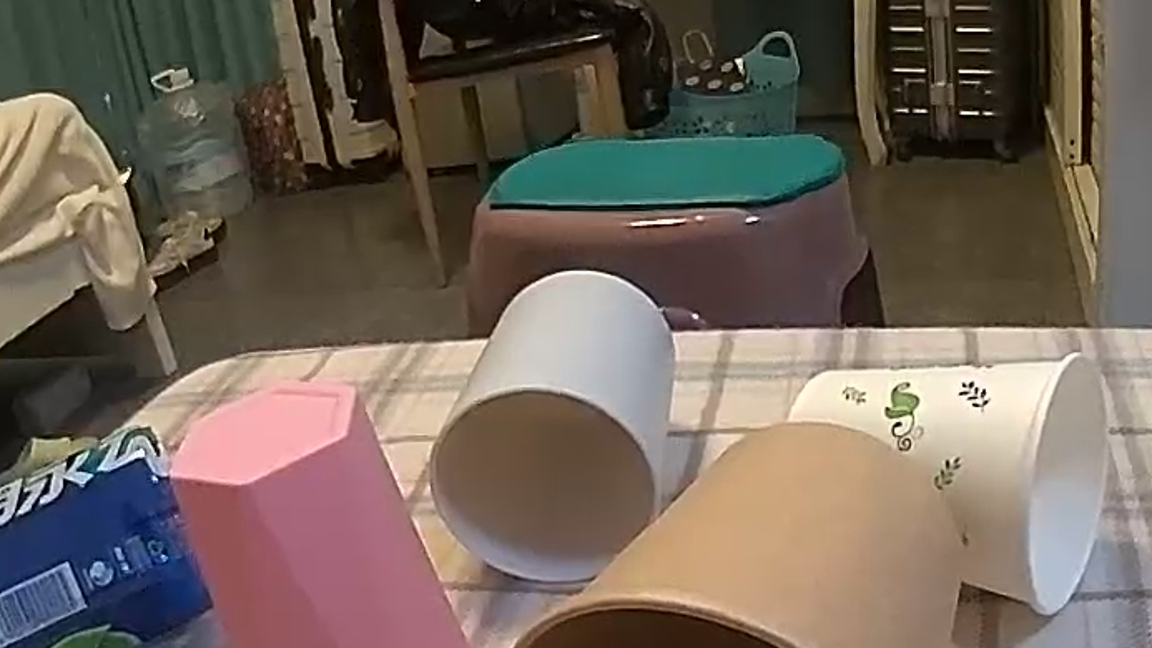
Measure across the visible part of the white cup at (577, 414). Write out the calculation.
Actual span ≈ 10.9 cm
Opposite edges: (502, 570), (639, 289)
Apparent span = √((639 − 502)² + (570 − 289)²) = 313 px
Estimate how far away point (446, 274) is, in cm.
199.2
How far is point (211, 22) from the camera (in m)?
3.036
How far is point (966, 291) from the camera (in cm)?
170.7
